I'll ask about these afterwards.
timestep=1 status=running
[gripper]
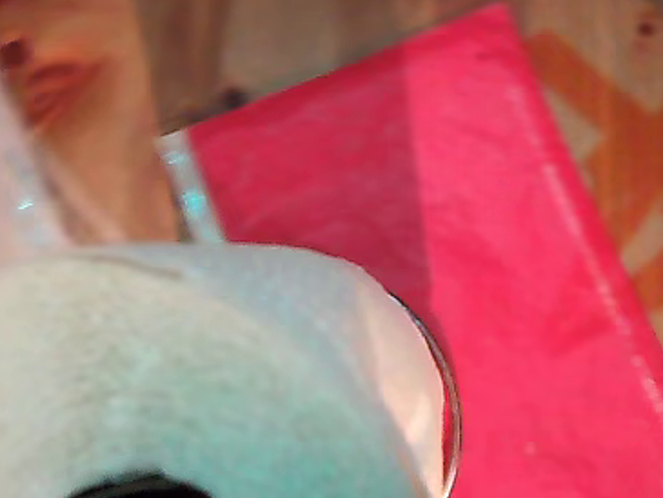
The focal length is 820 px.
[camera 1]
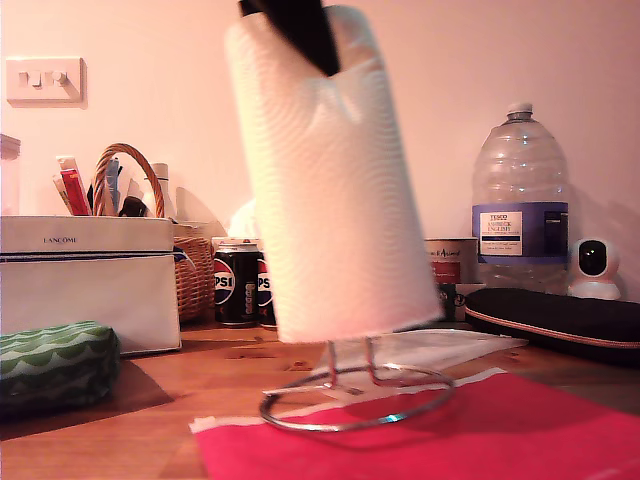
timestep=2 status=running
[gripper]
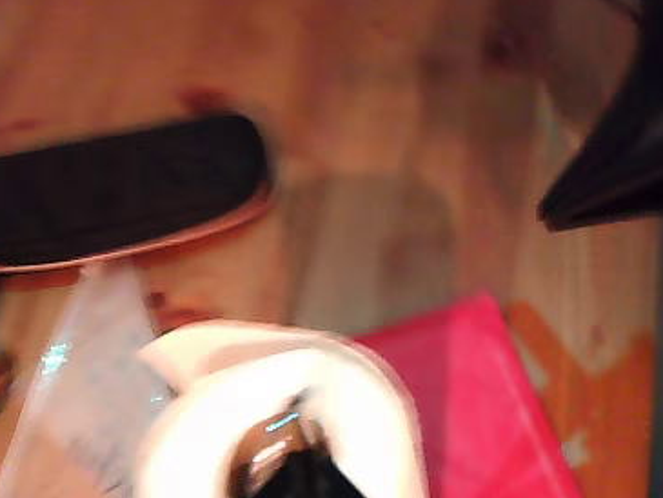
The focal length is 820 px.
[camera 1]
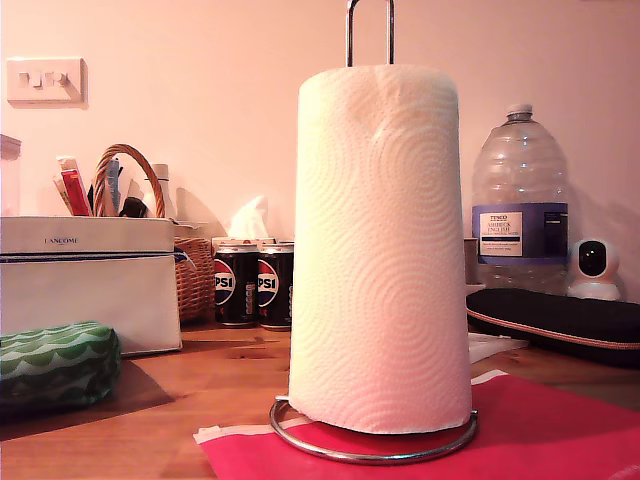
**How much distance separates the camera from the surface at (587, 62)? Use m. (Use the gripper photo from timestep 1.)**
0.394 metres

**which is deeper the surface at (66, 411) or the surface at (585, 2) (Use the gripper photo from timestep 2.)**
The surface at (585, 2)

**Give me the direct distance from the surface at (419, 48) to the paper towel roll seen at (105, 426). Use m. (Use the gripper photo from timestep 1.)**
0.330 metres

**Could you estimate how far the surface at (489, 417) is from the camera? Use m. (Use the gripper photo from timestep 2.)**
0.516 metres

